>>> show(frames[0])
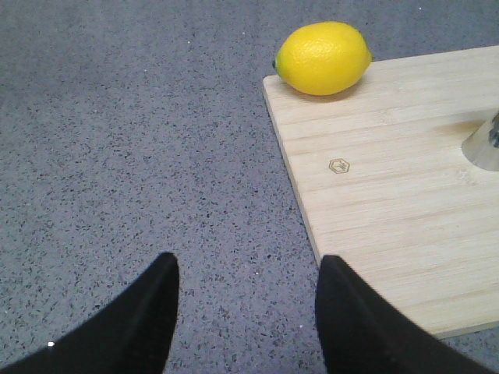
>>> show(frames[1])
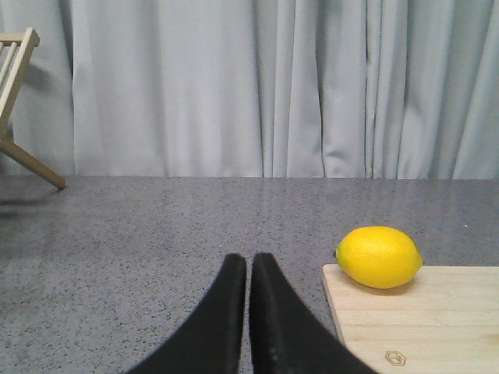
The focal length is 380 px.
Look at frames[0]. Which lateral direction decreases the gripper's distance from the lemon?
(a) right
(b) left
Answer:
a
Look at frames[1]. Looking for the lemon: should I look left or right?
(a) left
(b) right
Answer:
b
